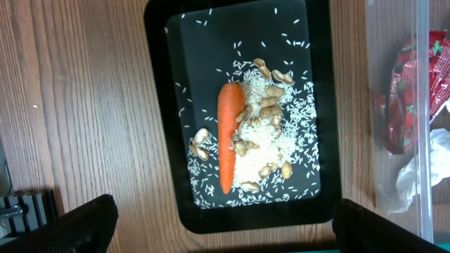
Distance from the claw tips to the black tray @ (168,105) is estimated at 21 cm.
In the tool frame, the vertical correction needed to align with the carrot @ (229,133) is 5 cm down.
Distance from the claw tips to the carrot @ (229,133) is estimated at 17 cm.
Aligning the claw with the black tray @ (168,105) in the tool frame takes 7 cm left and 3 cm down.
